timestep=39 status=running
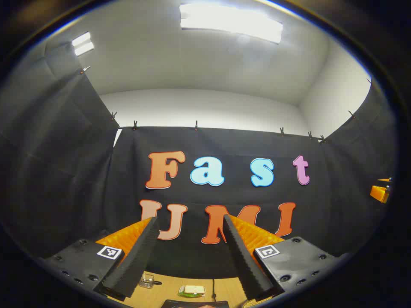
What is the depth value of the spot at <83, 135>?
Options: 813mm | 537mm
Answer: 537mm
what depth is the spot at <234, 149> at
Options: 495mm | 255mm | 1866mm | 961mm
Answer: 961mm
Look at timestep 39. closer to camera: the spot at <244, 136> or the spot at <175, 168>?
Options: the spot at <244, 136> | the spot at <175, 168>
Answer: the spot at <175, 168>
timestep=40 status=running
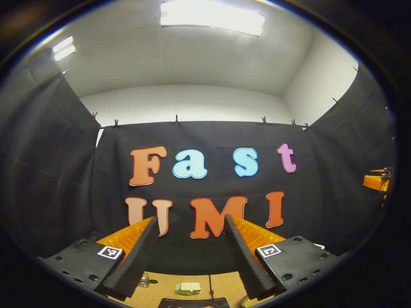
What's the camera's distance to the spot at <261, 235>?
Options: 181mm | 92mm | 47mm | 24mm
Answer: 92mm
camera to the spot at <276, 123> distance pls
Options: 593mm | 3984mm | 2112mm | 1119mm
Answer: 1119mm
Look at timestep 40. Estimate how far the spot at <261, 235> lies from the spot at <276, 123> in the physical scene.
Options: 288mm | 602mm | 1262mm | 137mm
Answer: 1262mm
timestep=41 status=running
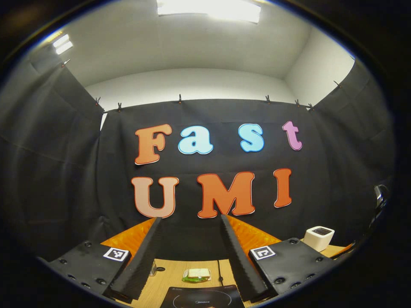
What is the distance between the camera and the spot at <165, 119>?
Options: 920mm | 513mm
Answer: 920mm
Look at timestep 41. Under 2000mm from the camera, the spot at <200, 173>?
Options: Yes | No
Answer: Yes
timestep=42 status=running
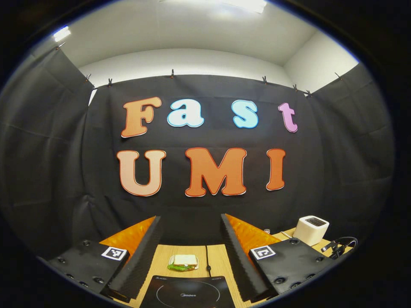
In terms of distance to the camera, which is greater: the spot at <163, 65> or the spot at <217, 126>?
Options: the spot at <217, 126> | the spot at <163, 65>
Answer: the spot at <163, 65>
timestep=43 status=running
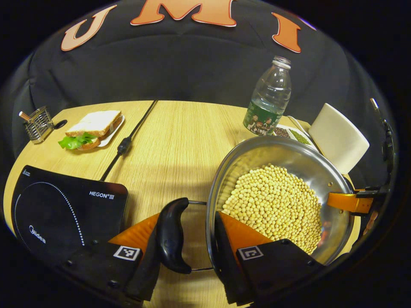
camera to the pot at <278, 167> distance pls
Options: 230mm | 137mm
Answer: 230mm
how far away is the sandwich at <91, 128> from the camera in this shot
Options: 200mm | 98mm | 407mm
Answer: 200mm
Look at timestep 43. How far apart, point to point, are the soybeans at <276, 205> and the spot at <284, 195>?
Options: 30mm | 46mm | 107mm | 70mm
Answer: 30mm
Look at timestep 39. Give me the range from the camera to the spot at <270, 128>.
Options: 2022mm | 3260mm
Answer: 2022mm
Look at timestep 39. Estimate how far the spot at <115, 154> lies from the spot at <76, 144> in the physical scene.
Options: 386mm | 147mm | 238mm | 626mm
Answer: 386mm
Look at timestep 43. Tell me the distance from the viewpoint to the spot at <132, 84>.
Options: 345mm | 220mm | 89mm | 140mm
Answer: 345mm
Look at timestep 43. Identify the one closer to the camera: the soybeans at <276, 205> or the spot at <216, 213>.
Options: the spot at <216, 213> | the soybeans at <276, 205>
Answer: the spot at <216, 213>
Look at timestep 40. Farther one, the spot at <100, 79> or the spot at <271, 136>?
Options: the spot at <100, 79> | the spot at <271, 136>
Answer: the spot at <100, 79>
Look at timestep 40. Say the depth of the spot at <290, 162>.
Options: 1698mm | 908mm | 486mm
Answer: 908mm
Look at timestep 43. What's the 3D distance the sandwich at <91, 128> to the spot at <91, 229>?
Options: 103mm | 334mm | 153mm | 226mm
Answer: 226mm
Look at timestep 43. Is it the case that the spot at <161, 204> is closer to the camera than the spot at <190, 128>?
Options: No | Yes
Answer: Yes
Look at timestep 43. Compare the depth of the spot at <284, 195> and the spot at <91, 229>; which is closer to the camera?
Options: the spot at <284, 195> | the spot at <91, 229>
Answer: the spot at <91, 229>
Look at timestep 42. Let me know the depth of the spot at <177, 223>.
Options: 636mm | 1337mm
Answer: 636mm
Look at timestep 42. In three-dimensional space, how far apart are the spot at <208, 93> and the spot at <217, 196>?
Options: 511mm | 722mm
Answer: 722mm
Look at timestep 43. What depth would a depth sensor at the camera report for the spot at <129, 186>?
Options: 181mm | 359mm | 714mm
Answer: 181mm
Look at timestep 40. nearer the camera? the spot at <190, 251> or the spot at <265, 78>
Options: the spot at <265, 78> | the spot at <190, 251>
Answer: the spot at <190, 251>
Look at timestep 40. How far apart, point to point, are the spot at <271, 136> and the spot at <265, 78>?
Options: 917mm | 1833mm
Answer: 1833mm
